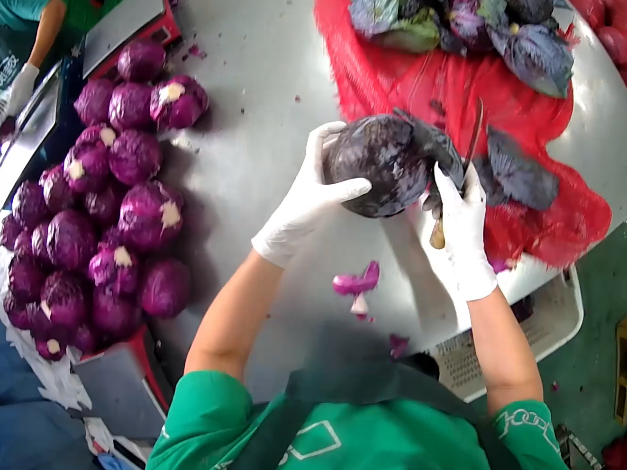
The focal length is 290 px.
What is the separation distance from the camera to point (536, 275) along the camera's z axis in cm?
43.5

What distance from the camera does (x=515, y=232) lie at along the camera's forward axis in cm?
39.8

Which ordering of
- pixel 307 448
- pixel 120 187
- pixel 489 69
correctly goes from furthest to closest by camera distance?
1. pixel 120 187
2. pixel 489 69
3. pixel 307 448

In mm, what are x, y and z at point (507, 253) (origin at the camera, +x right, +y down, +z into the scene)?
(312, 32, 395)

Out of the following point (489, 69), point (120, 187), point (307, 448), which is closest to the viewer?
point (307, 448)

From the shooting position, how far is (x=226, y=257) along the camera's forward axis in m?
0.530

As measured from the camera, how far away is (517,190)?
41.4 cm

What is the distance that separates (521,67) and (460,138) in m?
0.193

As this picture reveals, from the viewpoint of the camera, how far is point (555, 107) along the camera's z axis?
39.1cm

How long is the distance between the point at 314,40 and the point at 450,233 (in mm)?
444

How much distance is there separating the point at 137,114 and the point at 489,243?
0.662 metres

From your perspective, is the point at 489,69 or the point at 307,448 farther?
the point at 489,69

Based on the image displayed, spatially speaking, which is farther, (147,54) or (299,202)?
(147,54)

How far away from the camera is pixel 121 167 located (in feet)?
1.435

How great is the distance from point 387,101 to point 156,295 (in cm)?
50.5

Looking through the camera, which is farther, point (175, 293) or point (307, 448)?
point (175, 293)

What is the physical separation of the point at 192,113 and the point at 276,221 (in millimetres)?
301

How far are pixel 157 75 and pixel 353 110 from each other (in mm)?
433

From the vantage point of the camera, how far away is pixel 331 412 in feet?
0.734

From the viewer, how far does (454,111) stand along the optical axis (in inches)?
17.52

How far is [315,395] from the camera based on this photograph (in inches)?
10.01

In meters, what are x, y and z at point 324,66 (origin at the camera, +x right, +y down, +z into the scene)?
(0.019, -0.315, 0.482)

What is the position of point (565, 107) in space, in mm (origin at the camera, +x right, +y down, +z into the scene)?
(490, -246, 365)
